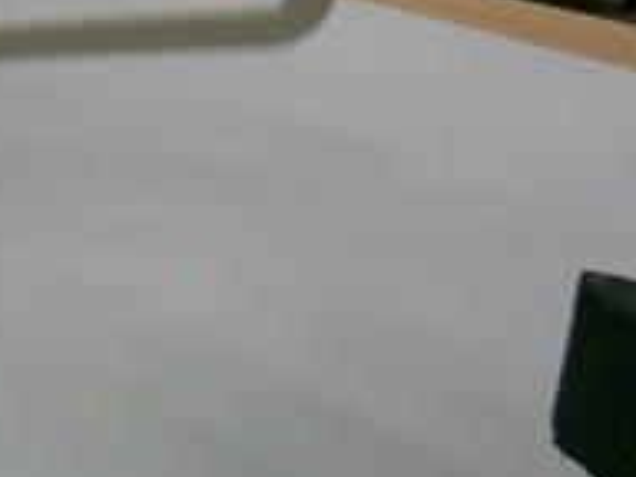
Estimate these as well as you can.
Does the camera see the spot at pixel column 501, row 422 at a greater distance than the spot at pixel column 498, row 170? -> No.
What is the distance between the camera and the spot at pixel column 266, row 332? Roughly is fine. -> 264 mm.
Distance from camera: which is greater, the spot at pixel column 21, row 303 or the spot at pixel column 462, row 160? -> The spot at pixel column 462, row 160.
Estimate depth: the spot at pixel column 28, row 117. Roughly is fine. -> 352 mm.
